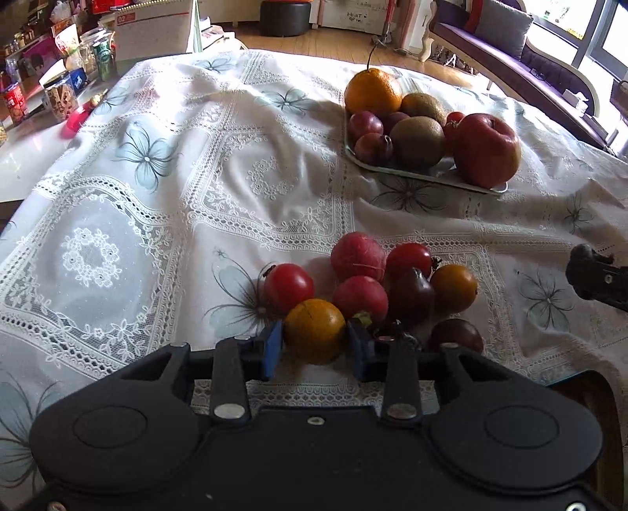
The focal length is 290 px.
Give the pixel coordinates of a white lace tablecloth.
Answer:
(157, 204)

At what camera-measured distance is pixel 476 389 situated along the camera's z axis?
62 millimetres

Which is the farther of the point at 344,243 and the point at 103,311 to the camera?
the point at 344,243

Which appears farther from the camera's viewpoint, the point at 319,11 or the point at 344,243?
the point at 319,11

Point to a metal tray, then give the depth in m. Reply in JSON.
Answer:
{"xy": [408, 170], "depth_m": 0.276}

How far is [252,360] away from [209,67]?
18.45 inches

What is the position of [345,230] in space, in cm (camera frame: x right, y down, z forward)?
(2.4, -2.2, 25.5)

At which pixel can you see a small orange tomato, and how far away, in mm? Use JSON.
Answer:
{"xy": [314, 329], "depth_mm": 146}

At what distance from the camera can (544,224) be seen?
0.275 metres

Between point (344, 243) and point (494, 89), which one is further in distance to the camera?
point (494, 89)

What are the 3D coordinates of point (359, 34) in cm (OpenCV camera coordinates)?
(37.8, -199.8, 206.7)

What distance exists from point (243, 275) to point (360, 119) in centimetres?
19.4

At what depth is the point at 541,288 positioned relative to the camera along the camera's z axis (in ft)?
0.748

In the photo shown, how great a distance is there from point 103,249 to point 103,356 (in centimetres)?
7.3

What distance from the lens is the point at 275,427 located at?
56 millimetres

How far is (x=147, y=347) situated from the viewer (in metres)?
0.155

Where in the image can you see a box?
[79,83]

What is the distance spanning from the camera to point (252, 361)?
0.097m

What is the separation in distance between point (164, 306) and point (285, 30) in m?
2.362

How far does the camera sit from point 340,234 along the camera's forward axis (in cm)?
25.3

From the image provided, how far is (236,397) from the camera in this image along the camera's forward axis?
66mm
